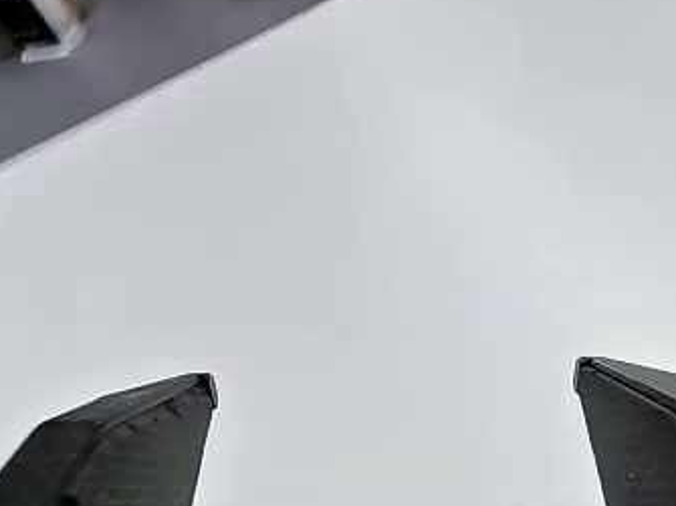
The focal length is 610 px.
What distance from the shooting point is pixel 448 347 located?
0.703ft

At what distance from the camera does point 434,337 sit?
22.0 cm

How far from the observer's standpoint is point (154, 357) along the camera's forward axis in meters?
0.262

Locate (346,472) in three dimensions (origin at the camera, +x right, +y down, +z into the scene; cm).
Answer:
(0.3, 7.0, 18.7)

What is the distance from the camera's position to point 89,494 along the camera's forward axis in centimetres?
6.2

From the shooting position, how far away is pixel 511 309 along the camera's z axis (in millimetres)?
217

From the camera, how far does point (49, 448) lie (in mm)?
66

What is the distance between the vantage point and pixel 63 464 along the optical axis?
0.205 feet

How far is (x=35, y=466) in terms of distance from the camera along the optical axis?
63 millimetres

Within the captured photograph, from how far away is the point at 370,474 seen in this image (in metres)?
0.185
